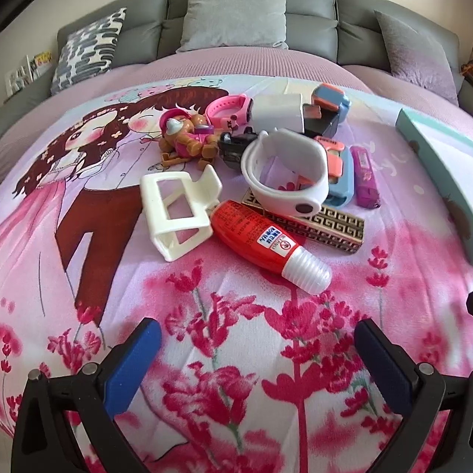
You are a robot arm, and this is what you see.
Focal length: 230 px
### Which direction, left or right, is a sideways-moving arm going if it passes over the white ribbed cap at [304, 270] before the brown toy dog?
left

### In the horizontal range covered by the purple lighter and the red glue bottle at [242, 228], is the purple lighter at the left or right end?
right

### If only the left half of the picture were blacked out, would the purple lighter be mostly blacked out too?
no

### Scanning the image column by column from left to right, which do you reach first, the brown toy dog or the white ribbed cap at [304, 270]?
the brown toy dog

